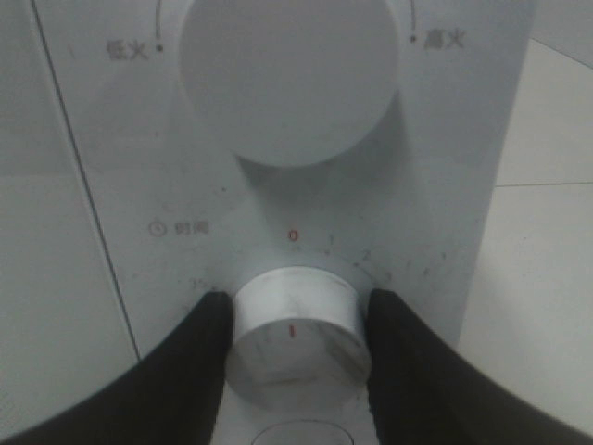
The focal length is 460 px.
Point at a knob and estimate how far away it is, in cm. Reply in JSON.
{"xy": [289, 79], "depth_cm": 7.6}
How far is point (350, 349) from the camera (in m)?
0.109
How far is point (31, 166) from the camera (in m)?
0.102
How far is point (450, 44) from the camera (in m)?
0.090
